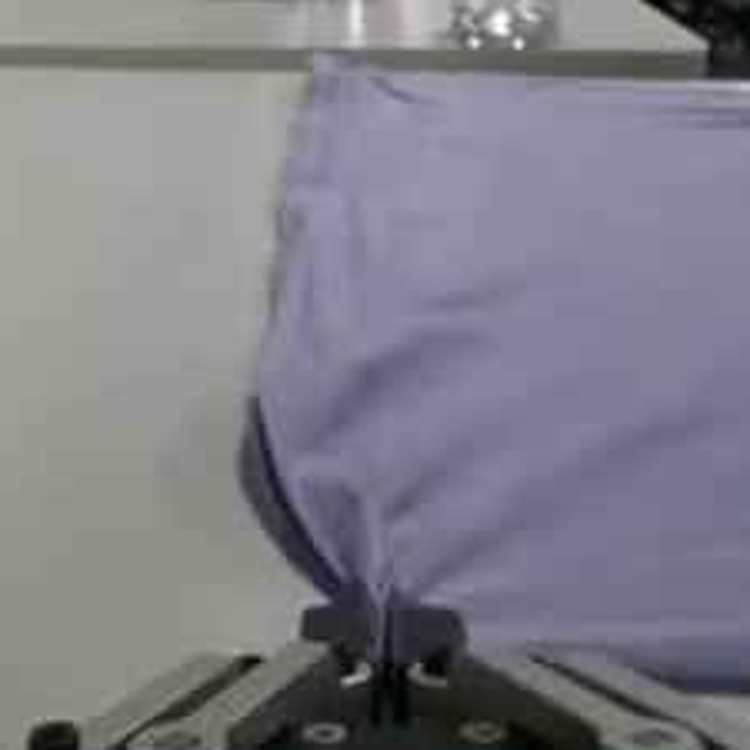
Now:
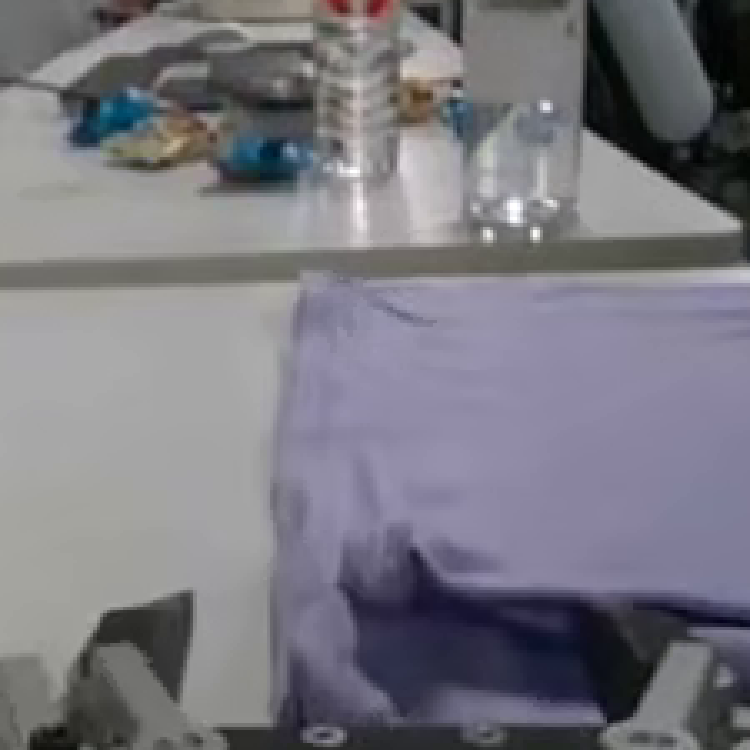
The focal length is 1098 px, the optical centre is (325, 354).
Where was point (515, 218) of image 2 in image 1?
[500, 29]
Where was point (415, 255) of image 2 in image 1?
[407, 55]
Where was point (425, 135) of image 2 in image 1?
out of view
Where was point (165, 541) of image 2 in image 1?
[181, 259]
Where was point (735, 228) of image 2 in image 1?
[700, 48]
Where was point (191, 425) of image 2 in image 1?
[202, 178]
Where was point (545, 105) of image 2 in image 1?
out of view
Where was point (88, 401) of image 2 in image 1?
[111, 158]
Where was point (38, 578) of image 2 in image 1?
[77, 280]
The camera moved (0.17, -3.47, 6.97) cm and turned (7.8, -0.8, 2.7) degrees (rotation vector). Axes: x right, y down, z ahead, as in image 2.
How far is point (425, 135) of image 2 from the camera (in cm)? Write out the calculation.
In image 1: out of view, so can't triangulate
Depth ≈ 91.1 cm
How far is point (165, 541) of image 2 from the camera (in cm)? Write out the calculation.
In image 1: (181, 259)
Lens distortion: small
Without the rotation = (181, 259) rotated by (-7.8, 0.8, -2.7) degrees = (196, 415)
Shift in y = 415 − 541 = -126 px
Pixels from centre = 415 − 354 = 61 px
Depth = (focal length × move down − pixels from centre × move ahead) / shift = (1098 × (-3.47) − 61 × 6.97) / (-126) = (-3810.06 − 425.17) / (-126) = -4235.23 / (-126) = 33.6 cm
